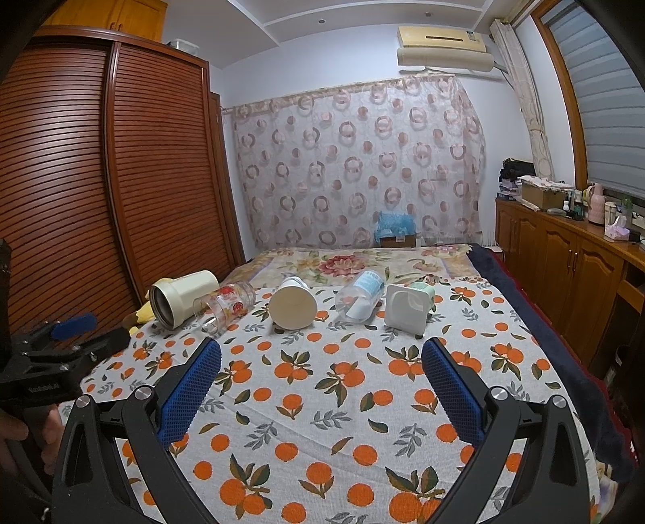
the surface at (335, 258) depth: 149 centimetres
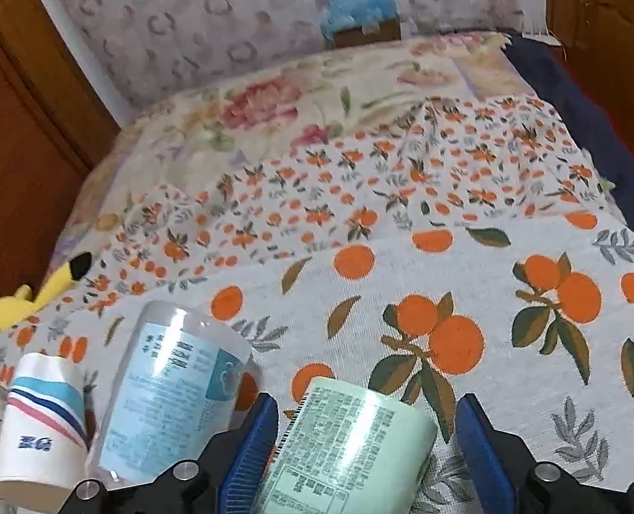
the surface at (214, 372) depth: 13 centimetres
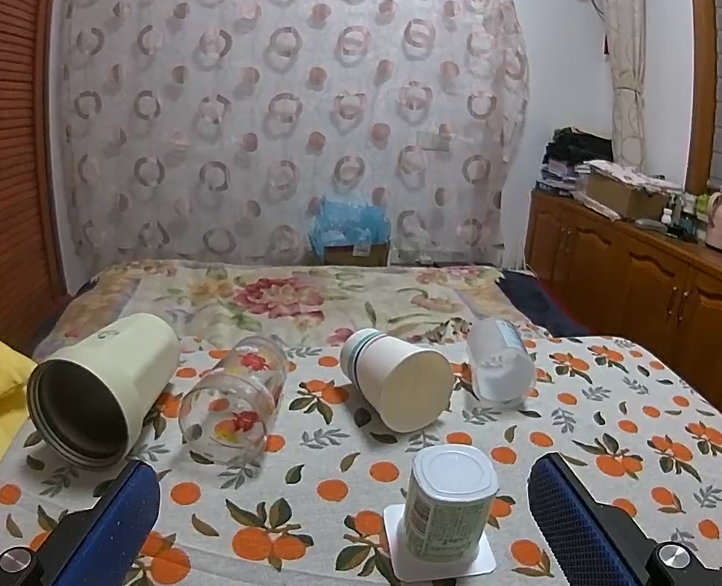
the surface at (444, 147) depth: 219 centimetres
